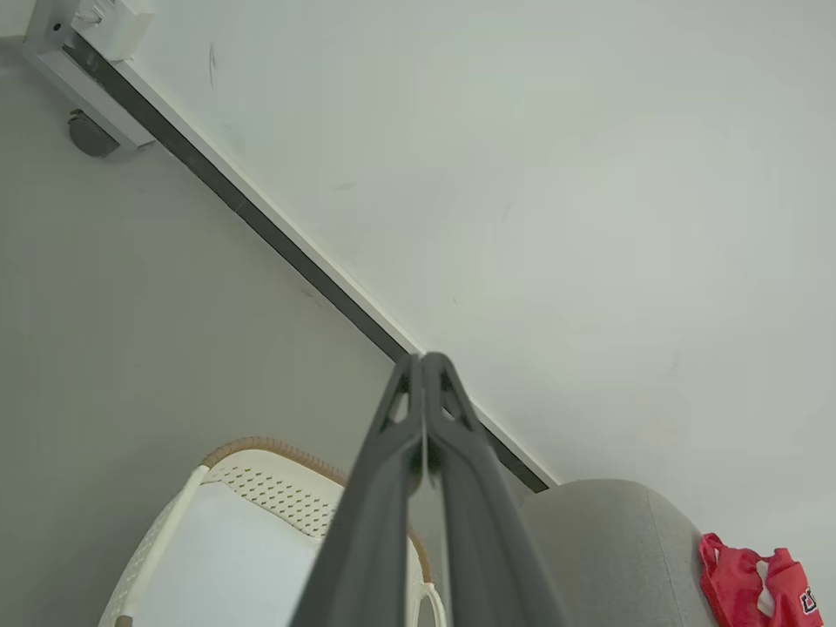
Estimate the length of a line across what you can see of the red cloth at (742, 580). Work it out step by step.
Real span ≈ 12.9 cm
Edge pixels: (701, 580), (806, 580)
Span in the image = 806 - 701 = 105 px
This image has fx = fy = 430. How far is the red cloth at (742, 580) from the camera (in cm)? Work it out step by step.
Depth = focal length · real span / span in the image = 430 · 12.9 / 105 = 52.8 cm
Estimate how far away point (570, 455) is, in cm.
94.3
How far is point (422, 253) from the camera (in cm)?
74.4
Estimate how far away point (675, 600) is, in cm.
51.3
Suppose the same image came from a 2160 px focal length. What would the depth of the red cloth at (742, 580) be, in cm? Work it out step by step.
Depth = focal length · real span / span in the image = 2160 · 12.9 / 105 = 265.4 cm
